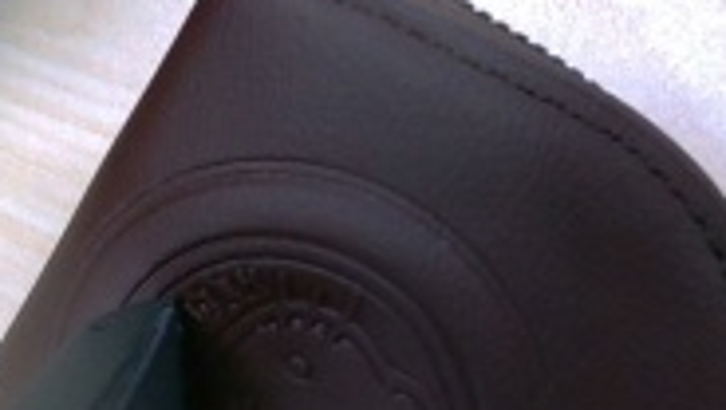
Relative to the camera, is the point at <100, 301> farther off than the point at <720, 25>? Write 1 for yes and 0 for no.
Answer: 0
How far does the point at <471, 281> lie from the point of view of this shot? No need to be exact. Answer in a sentence.
Answer: It's 0.09 m away.
From the camera, how far is the point at <428, 199>? No need to be exact. Answer in a sentence.
Answer: It's roughly 0.09 m from the lens.
What's the distance from my viewpoint to the point at <144, 293>? No need to be exact. Answer in a sentence.
Answer: The depth is 0.09 m.
Of the two, the point at <41, 246> and the point at <218, 368>, which is closest to the camera? Answer in a sentence.
Answer: That would be the point at <218, 368>.
how far away is the point at <471, 281> from the point at <218, 368>
No need to be exact. Tell me briefly.
Answer: roughly 0.03 m
How long would a straight line from the point at <720, 25> to the point at <100, 301> be? No need to be exact. Tell me briefly.
Answer: About 0.08 m apart.
